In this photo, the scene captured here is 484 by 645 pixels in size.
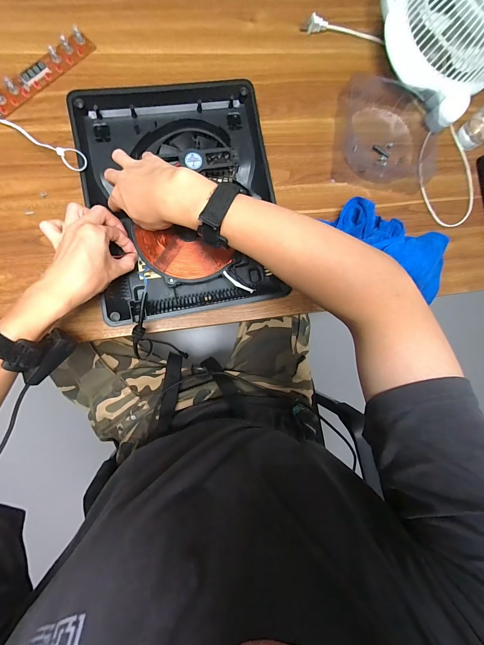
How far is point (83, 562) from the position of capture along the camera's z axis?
23.3cm

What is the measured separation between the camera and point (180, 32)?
506mm

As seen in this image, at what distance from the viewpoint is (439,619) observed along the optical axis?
0.170 m

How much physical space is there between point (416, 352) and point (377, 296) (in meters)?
0.057

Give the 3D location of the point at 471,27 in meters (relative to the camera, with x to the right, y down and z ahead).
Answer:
(0.363, -0.467, 0.457)

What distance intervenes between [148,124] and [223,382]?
1.513ft

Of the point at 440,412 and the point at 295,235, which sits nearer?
the point at 440,412

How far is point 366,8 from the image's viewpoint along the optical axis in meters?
0.565

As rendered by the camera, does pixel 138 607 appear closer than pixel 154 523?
Yes

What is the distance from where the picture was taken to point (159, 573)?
0.215 m

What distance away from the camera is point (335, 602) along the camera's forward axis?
7.17 inches

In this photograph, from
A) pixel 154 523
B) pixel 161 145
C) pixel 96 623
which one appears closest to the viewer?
pixel 96 623

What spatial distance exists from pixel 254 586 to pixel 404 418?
163mm

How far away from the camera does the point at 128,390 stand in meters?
0.588

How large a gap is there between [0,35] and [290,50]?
49.1 cm

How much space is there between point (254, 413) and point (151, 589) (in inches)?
14.31

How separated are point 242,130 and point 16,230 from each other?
38.9 cm

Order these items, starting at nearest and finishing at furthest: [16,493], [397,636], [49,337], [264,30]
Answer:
[397,636] < [49,337] < [264,30] < [16,493]

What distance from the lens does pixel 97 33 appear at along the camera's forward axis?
48.1cm

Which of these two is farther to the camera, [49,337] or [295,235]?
[49,337]

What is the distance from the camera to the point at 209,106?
1.529ft

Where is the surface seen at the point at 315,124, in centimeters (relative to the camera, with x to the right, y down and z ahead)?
(13.4, -36.1, 52.4)

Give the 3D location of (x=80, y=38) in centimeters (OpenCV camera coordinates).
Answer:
(-26.1, -46.0, 46.6)
